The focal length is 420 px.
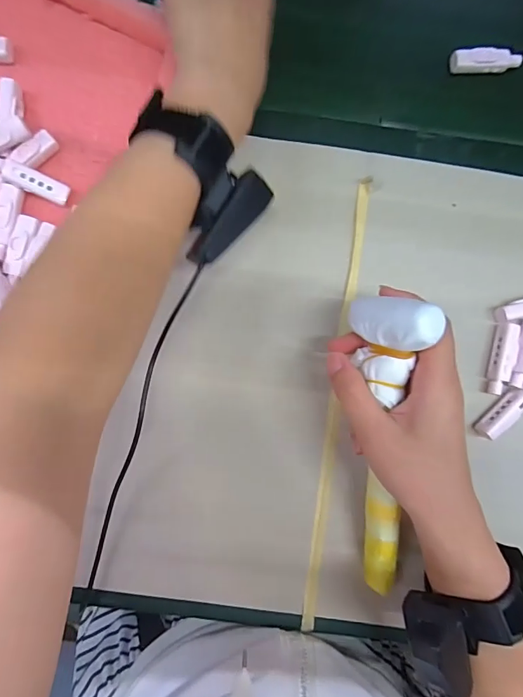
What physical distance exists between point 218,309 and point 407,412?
0.16m

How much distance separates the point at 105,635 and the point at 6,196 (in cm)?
39.9

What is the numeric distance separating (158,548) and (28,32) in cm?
41.5

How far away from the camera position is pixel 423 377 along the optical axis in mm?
259

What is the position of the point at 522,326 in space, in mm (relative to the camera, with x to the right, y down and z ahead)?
(208, -18, 342)

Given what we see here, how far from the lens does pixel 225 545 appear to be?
317mm

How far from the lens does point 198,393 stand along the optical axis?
1.069ft

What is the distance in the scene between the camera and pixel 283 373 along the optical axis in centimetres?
33.2

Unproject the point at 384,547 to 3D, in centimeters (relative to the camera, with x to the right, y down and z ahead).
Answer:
(8.6, 14.0, 29.7)

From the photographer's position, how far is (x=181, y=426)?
321 mm

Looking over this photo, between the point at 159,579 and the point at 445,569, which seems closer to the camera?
the point at 445,569

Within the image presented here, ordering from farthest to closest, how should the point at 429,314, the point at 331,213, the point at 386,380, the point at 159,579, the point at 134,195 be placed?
the point at 331,213 > the point at 159,579 > the point at 386,380 > the point at 429,314 > the point at 134,195

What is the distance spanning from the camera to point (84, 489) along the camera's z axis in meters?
0.18

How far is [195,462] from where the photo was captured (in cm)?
32.0

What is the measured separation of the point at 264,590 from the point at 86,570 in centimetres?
13.5

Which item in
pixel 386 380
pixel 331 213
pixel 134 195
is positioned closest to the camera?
pixel 134 195

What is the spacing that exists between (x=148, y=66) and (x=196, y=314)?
19.5cm

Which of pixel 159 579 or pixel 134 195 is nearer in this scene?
pixel 134 195

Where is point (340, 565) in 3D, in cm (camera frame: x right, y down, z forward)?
(6.1, 16.8, 32.5)

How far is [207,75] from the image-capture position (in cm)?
24.3

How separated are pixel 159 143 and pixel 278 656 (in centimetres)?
34.2

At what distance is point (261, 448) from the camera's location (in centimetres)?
32.8

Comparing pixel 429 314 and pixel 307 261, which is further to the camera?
pixel 307 261
